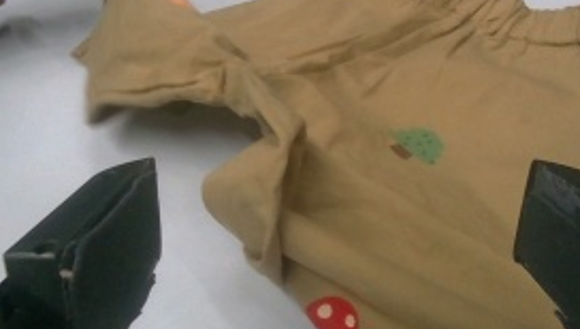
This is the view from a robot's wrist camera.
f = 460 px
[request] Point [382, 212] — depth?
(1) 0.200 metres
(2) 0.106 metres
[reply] 1
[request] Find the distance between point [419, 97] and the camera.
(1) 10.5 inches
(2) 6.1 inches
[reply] 1
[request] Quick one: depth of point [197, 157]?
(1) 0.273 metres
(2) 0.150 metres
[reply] 1
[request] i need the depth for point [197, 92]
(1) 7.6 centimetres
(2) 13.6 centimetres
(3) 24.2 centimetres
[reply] 3
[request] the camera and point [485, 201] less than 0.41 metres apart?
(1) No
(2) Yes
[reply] 2
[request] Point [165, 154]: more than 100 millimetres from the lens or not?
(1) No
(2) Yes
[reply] 2
